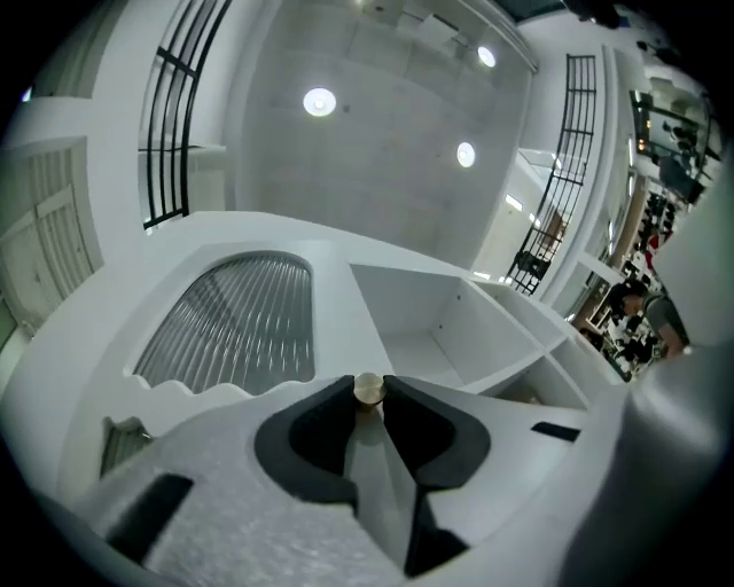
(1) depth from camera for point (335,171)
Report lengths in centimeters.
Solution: 351.0 centimeters
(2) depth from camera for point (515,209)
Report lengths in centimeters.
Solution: 425.6 centimeters
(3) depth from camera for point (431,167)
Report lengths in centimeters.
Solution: 373.6 centimeters
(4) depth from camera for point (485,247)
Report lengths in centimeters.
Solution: 482.6 centimeters
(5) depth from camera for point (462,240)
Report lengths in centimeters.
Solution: 474.3 centimeters
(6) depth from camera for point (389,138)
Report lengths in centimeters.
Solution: 324.1 centimeters
